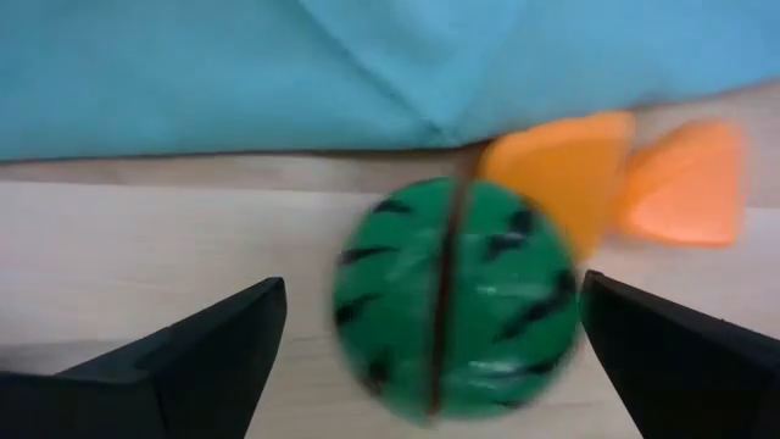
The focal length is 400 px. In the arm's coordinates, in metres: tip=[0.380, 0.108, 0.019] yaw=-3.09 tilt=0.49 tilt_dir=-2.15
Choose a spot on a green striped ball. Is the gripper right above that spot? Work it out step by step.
Green striped ball: pixel (451, 299)
Spot straight below the gripper: (430, 292)
Error right in the image ≈ -0.004 m
Error up in the image ≈ 0.001 m
Image right, in the arm's axes = (cos(yaw), sin(yaw)) = (cos(-3.09), sin(-3.09)) = (-0.999, -0.052)
Image up, in the arm's axes = (-sin(yaw), cos(yaw)) = (0.052, -0.999)
Move = error right · image right + error up · image up = -0.004 · (-0.999, -0.052) + 0.001 · (0.052, -0.999) = (0.004, -0.001) m
Target = tip + move = (0.380, 0.108) + (0.004, -0.001) = (0.384, 0.107) m
Length of the move = √(0.004² + (-0.001)²) = 0.004 m
Lined up (within 0.02 m)? 0.004 < 0.02, so yes
